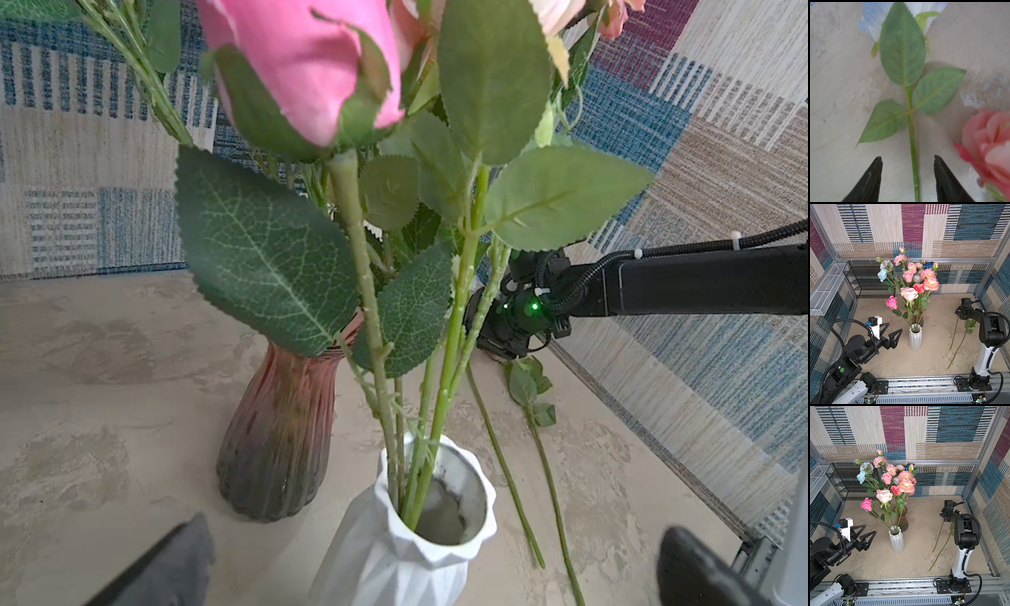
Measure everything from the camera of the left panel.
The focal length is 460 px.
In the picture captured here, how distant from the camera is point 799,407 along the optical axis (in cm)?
61.9

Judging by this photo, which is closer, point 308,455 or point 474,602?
point 308,455

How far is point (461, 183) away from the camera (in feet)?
0.532

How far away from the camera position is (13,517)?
0.397m

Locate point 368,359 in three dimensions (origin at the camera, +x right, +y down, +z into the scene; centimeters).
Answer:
(-1.3, 1.9, 17.3)

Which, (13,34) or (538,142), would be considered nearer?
(538,142)

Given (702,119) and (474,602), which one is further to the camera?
(702,119)

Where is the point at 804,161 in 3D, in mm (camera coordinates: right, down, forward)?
(538, -176, 578)

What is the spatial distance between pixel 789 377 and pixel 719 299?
13.71 inches

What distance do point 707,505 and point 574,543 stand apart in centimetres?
31.1

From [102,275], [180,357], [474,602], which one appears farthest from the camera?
[102,275]

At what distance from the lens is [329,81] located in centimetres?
8.6

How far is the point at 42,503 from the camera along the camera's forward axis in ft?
1.346

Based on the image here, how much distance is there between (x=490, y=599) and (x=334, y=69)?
20.01 inches

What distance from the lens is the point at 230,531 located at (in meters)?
0.440

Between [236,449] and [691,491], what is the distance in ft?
2.190

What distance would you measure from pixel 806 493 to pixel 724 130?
0.525 metres

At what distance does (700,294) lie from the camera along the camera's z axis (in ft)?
1.384

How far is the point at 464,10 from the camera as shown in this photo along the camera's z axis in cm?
13.0

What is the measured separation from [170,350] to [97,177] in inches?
8.71

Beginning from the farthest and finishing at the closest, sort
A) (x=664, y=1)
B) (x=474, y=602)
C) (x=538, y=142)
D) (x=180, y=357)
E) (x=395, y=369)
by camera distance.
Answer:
(x=664, y=1) → (x=180, y=357) → (x=474, y=602) → (x=395, y=369) → (x=538, y=142)

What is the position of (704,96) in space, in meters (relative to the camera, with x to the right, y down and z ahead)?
(0.456, -0.294, 0.661)

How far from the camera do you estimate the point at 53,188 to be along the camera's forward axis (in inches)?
22.39
